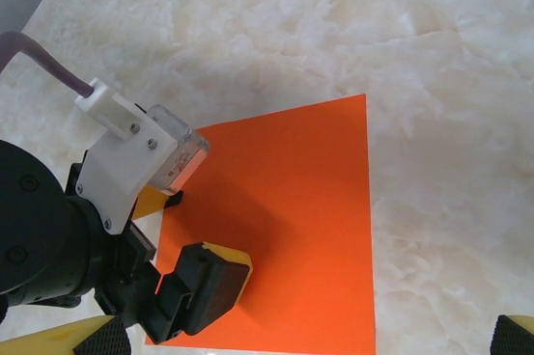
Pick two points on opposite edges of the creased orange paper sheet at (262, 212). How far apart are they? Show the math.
True size ≈ 19.5 cm
Endpoints: (259, 117), (268, 350)
Size in pixels = √((268 − 259)² + (350 − 117)²) = 233 px
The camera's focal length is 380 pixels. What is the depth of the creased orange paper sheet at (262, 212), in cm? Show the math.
Distance = focal length × true size / size in pixels = 380 × 19.5 / 233 = 31.8 cm
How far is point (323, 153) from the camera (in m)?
0.306
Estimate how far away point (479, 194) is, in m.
0.250
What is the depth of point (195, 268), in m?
0.231
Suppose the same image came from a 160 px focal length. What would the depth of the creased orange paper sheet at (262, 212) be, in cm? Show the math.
Distance = focal length × true size / size in pixels = 160 × 19.5 / 233 = 13.4 cm
